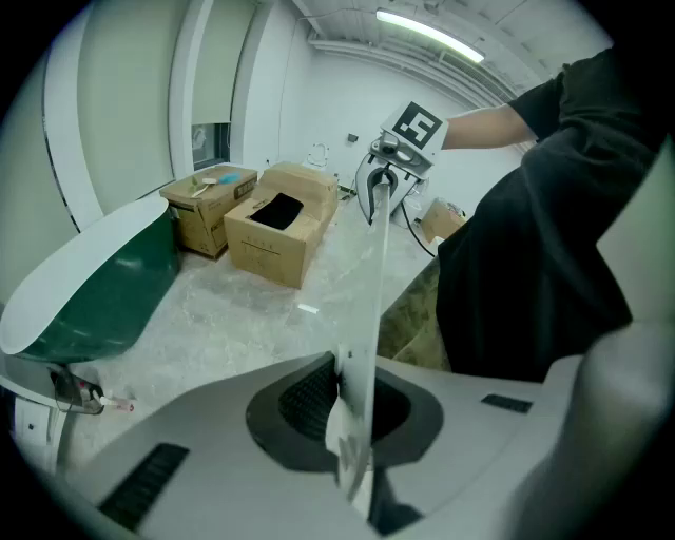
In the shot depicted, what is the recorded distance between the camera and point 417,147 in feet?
0.61

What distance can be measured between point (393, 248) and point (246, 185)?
1999mm

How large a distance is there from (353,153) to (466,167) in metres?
2.60

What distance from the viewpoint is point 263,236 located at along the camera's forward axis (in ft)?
3.16

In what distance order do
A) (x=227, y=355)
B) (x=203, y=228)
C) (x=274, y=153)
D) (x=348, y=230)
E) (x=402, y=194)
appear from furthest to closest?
(x=274, y=153) > (x=348, y=230) > (x=203, y=228) > (x=227, y=355) > (x=402, y=194)

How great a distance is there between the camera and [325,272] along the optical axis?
4.865 ft

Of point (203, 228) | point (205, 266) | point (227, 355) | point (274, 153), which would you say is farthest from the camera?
point (274, 153)

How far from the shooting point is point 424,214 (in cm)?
362.2

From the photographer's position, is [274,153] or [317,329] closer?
[317,329]

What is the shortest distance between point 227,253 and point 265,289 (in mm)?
566

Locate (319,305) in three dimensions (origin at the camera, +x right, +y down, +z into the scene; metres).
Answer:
(-0.159, 0.266, 1.219)

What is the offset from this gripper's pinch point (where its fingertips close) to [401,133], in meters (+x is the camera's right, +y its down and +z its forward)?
(0.082, -0.255, 0.072)

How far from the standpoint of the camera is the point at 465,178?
2830 millimetres

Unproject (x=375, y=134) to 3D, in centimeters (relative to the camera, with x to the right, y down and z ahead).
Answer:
(78.2, -294.9, 278.4)

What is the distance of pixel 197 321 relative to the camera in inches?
32.72

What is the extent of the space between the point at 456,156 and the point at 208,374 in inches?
194.18

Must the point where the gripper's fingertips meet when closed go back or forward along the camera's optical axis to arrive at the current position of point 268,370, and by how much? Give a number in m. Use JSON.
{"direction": "back", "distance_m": 0.035}

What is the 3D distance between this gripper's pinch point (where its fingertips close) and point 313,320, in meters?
1.07

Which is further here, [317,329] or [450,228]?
[450,228]

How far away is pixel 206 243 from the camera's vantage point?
3.433ft

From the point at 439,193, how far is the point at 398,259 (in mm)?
2566

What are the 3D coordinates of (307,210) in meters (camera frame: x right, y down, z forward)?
(-0.251, -0.475, 1.190)

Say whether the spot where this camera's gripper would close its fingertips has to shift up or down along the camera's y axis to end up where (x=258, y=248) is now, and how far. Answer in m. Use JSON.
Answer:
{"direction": "up", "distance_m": 0.212}

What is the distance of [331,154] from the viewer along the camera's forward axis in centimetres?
308.8

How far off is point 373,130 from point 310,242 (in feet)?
11.18

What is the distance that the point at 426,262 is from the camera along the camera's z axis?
2263 mm

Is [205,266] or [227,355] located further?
[205,266]
